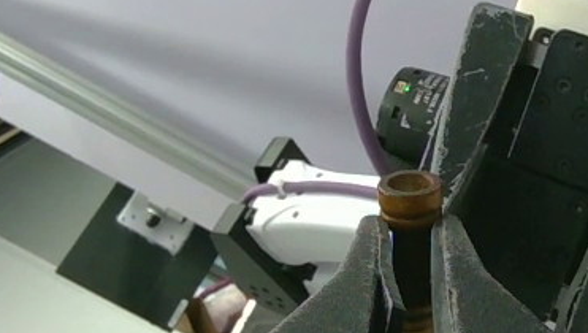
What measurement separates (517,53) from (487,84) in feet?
0.05

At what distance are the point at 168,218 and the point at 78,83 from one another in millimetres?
453

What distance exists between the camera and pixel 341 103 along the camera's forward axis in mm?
770

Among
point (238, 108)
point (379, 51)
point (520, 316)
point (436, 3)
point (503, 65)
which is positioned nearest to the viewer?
point (520, 316)

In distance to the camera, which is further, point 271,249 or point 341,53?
point 341,53

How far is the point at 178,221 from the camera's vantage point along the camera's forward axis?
1.28m

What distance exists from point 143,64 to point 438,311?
0.79 meters

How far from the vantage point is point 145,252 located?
1285 mm

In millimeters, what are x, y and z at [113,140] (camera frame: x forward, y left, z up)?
(1042, 250, 38)

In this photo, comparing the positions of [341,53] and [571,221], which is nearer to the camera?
[571,221]

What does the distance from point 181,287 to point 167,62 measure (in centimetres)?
55.5

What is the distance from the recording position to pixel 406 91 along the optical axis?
12.95 inches

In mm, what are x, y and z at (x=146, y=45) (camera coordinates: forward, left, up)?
(829, 164, 139)

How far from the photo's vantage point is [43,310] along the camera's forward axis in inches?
132.29

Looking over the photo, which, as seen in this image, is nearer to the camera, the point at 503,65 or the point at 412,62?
the point at 503,65

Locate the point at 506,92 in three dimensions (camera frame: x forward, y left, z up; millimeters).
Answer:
(228, -73, 25)

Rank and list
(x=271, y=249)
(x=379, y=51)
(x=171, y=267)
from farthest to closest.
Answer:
1. (x=171, y=267)
2. (x=379, y=51)
3. (x=271, y=249)

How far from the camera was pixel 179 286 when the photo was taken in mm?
1272

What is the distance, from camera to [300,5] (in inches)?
28.70

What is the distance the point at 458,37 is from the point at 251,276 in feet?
1.05

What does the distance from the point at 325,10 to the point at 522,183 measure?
1.719ft

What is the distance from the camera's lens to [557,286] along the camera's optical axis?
21.9 cm

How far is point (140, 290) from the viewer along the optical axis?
127.3 centimetres
